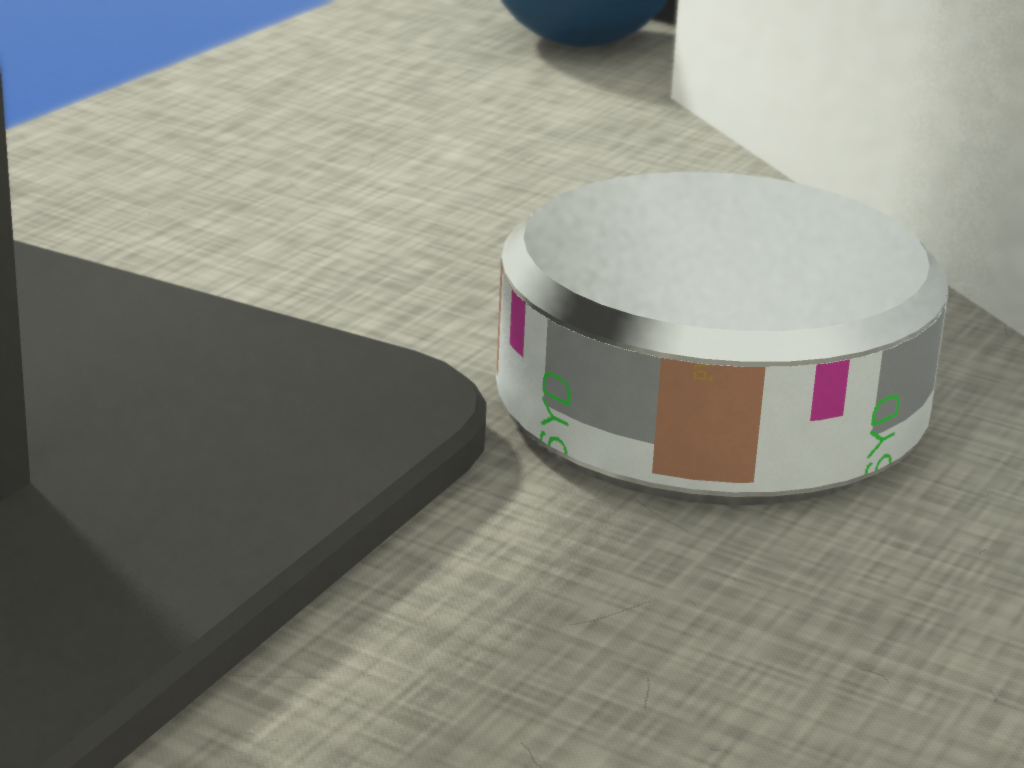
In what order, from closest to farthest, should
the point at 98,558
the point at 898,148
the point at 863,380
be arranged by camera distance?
the point at 98,558, the point at 863,380, the point at 898,148

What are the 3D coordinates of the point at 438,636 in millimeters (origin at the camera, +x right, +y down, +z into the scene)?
(-12, 41, 348)

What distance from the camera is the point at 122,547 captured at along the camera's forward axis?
35.0 centimetres

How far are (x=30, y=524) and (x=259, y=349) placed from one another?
0.076 metres

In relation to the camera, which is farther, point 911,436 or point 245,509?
point 911,436

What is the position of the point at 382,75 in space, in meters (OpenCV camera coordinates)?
(-0.036, -0.086, 0.599)

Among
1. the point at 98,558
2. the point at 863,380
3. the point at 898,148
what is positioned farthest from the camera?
the point at 898,148

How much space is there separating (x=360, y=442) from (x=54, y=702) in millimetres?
91

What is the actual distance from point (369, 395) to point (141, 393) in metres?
0.042

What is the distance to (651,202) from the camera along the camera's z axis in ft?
1.401

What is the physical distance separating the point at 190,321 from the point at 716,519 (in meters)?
0.115

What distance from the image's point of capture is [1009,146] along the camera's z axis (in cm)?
45.5

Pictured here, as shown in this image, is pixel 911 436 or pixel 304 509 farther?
pixel 911 436

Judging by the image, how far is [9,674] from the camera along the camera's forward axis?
31.7 centimetres

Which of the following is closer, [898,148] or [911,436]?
[911,436]

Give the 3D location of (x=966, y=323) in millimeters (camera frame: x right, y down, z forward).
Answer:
(99, -13, 466)

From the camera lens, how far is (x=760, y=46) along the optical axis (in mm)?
543

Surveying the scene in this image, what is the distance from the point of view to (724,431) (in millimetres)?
379

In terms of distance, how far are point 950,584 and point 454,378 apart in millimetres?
102

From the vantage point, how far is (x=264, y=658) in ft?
1.118

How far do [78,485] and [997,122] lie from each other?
212mm

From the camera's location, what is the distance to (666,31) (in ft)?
2.120

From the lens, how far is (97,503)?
362mm
